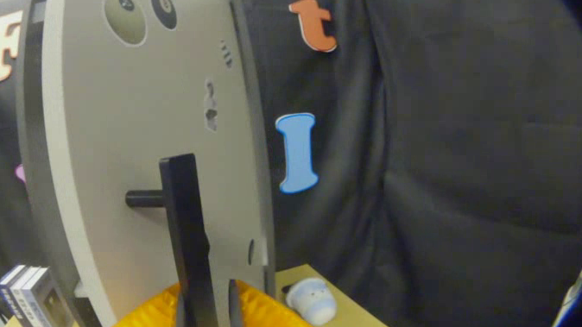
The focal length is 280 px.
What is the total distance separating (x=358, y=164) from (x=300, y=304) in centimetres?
69.1

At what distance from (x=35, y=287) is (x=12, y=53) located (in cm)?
88.6

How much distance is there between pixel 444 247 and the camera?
1.028 metres

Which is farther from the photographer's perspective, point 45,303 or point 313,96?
point 313,96

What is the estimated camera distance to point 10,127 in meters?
0.561

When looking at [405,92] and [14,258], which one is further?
[405,92]

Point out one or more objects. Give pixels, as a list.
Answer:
- cabinet door [143, 136]
- short round post [145, 198]

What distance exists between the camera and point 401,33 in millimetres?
1074

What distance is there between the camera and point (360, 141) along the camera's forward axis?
117.5 cm

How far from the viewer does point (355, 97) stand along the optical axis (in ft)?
3.786

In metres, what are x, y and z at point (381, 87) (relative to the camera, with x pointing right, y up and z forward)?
(0.431, 0.388, 1.215)

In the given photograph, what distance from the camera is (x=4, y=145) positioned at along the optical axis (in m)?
0.553

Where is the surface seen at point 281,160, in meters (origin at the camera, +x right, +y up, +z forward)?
(-0.032, 0.011, 1.051)

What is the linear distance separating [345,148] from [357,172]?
0.131 m

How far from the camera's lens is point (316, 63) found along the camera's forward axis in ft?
3.483

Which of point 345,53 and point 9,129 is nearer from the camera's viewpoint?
point 9,129

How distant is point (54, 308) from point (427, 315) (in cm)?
151.1

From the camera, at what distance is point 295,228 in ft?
3.700
